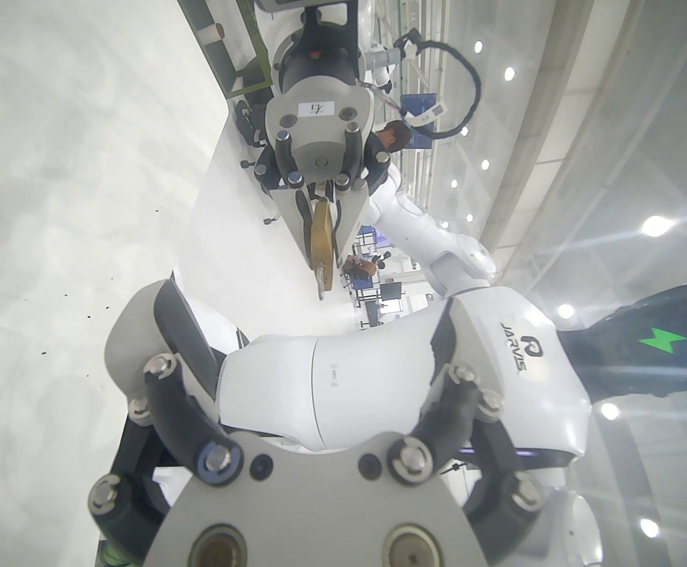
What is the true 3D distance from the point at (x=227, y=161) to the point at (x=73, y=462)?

Somewhere around 1.932 m.

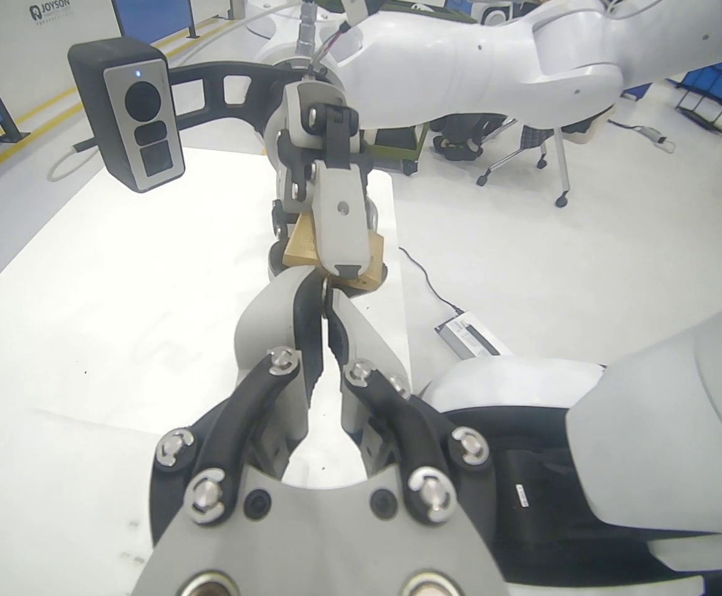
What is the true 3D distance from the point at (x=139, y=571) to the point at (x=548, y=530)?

Somewhere around 0.698 m.

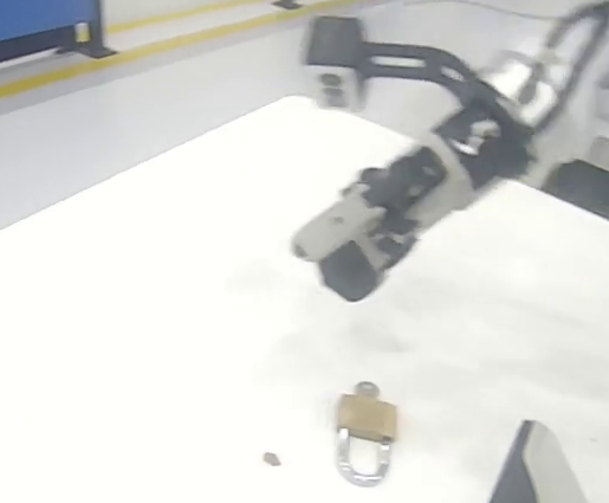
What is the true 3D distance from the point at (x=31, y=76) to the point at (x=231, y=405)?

Somewhere around 2.427 m.

